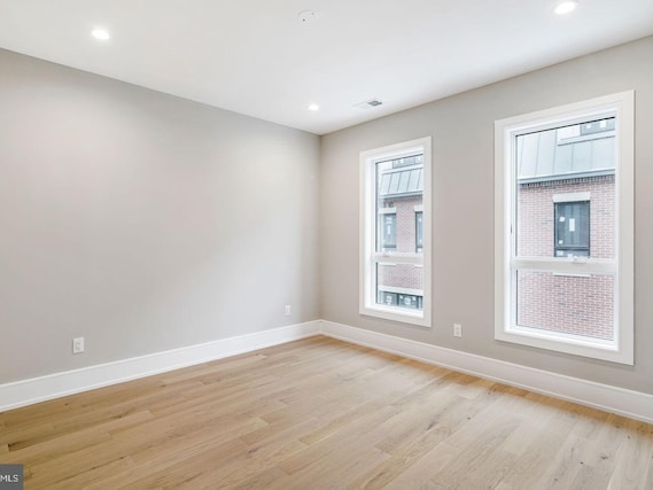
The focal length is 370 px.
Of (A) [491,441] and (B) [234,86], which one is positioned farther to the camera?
(B) [234,86]

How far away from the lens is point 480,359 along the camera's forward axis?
3.49 metres

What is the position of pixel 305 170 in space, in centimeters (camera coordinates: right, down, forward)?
(-28, -98, 484)

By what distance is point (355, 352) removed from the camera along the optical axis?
13.7 feet

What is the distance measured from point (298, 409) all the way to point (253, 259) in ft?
6.34

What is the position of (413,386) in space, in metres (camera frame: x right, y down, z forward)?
(0.75, 1.23, 3.25)

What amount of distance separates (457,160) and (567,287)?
1.48 metres

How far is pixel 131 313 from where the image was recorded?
3.29 m

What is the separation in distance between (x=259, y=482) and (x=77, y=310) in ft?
7.03

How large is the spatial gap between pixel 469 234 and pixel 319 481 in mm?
2536

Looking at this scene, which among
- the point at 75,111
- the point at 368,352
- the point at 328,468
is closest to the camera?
the point at 328,468

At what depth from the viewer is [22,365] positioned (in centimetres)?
273

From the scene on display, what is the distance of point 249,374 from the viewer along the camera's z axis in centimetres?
345

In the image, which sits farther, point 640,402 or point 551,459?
point 640,402

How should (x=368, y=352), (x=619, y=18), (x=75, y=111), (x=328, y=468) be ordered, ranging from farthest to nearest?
(x=368, y=352) → (x=75, y=111) → (x=619, y=18) → (x=328, y=468)

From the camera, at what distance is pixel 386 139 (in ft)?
14.0

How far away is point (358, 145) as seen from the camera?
4576mm

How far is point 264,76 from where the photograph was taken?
3.20m

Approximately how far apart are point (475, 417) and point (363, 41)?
2.82 meters

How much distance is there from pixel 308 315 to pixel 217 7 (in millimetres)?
3590

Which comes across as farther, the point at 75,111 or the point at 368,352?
the point at 368,352

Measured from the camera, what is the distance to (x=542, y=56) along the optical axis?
9.62ft

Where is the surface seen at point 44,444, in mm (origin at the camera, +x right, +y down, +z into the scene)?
(-1745, 1234, 2205)
